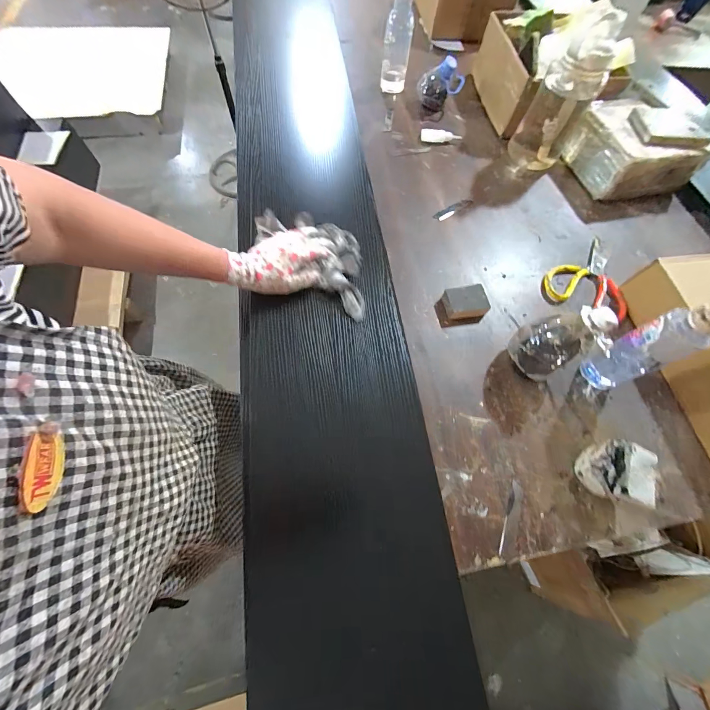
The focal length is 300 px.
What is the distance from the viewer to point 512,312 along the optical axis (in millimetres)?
539

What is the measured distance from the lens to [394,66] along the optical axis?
2.496 ft

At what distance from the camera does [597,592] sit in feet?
2.534

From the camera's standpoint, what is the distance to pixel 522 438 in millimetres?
451

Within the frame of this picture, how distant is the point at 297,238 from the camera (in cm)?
48.7

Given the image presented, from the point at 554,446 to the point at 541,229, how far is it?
1.413ft

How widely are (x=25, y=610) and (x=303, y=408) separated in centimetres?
38.8

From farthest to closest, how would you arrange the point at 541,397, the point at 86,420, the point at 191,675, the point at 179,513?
the point at 191,675
the point at 541,397
the point at 179,513
the point at 86,420

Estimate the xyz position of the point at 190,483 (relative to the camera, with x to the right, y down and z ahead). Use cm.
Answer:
(-15.7, 12.3, 28.9)

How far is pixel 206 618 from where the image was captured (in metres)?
0.953

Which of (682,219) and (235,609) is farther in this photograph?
(235,609)

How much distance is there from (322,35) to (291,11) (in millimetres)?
132

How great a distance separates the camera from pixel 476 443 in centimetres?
44.3

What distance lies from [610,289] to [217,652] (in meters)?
1.401

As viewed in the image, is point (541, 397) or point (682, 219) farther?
point (682, 219)

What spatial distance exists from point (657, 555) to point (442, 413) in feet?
3.270

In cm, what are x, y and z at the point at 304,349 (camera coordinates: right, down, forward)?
(-8.7, -0.9, 51.7)

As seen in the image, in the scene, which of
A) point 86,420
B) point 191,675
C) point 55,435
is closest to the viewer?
point 55,435

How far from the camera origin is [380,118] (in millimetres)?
740

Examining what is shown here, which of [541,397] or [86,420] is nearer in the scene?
[86,420]

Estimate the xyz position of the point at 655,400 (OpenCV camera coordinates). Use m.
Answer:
(0.486, 0.074, 0.488)

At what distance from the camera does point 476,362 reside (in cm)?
50.0

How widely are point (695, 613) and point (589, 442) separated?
1.224 metres
